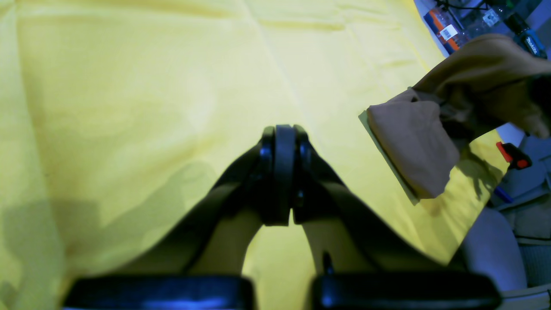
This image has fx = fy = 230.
Estimate how far the point at column 381, row 100 lies from the point at column 75, row 84 in the physical scene. Use inches.
About 14.8 inches, straight-line.
Distance of the point at column 202, row 54 from the lens (inches)?
Looks like 9.2 inches.
Depth estimate for the point at column 269, row 86, please. Use inches.
10.3 inches, roughly.
So how far away from us is the point at column 344, row 179 in this picture (inches)?
The depth is 10.4 inches.
Where along the depth axis is the point at column 187, row 45, counting from the camera (inches)?
Roughly 9.0 inches.
The point at column 381, row 100 — depth (inches)?
14.8 inches or so.
Distance from the point at column 430, row 14 to the point at column 269, row 86 (inches)?
It's about 34.9 inches.
Which is at a greater distance from the camera, the point at column 75, row 84 or the point at column 430, row 14?
Farther: the point at column 430, row 14
